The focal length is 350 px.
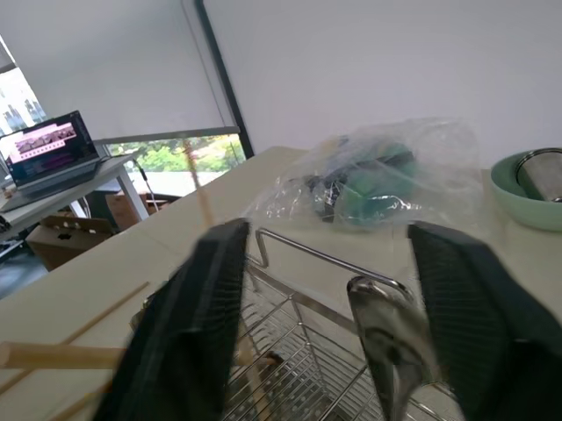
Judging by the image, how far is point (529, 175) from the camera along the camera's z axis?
417 mm

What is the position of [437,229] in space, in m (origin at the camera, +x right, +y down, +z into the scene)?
(0.043, 0.005, 0.092)

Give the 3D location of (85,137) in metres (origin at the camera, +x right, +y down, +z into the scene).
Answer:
(-0.734, -0.280, 1.325)

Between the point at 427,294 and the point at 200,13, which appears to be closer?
the point at 427,294

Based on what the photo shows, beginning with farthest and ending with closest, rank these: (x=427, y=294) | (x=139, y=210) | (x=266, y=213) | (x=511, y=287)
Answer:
(x=139, y=210)
(x=266, y=213)
(x=427, y=294)
(x=511, y=287)

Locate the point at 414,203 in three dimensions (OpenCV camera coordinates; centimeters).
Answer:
(17.6, -0.8, 44.2)

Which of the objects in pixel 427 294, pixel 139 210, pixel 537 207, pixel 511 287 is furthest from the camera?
pixel 139 210

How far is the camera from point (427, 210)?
43.3cm

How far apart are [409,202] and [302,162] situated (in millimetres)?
223

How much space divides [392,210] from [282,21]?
60.4 centimetres

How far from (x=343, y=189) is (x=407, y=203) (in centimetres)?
8.3

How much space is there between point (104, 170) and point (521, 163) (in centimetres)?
123.7

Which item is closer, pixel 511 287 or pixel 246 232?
pixel 511 287

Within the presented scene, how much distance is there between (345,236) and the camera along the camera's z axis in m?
0.465

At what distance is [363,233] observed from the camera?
1.490 feet

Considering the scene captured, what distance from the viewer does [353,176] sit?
0.480 meters

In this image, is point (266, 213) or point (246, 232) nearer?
point (246, 232)

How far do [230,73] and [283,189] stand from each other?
0.611 metres

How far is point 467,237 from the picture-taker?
8.4 cm

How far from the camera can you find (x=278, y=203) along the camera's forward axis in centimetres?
55.0

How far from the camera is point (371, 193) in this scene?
465mm

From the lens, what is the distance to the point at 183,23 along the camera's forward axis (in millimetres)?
1018
